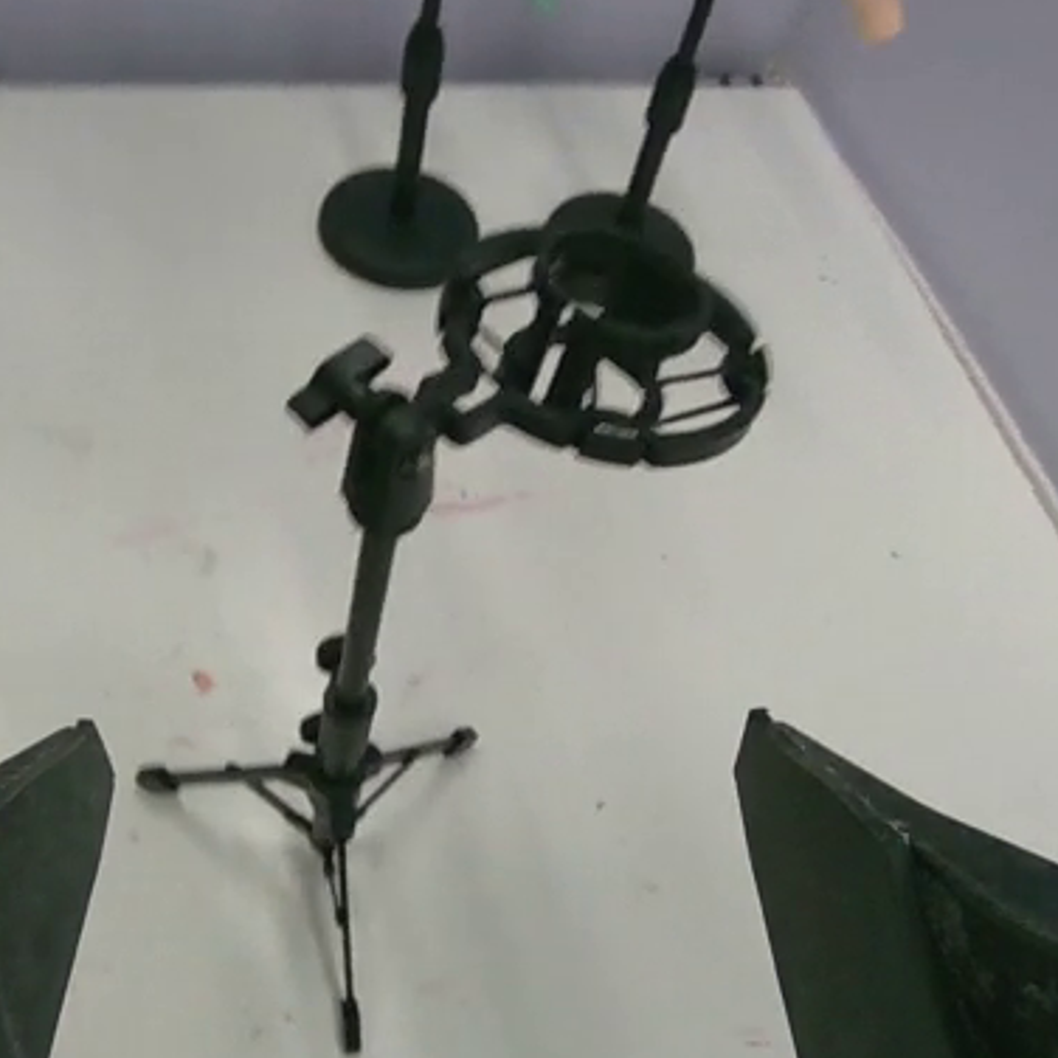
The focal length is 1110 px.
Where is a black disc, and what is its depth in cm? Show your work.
Position in the image: (381, 249)
Opposite edges: (319, 229), (476, 229)
Span in the image = 476 - 319 = 157 px
Actual span ~ 10.7 cm
Depth = focal length * actual span / span in the image = 1110 * 10.7 / 157 = 75.6 cm
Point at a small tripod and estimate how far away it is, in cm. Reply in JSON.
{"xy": [386, 488], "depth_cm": 27.3}
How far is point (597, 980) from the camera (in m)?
0.519
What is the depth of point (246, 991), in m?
0.490
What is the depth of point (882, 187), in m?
0.859
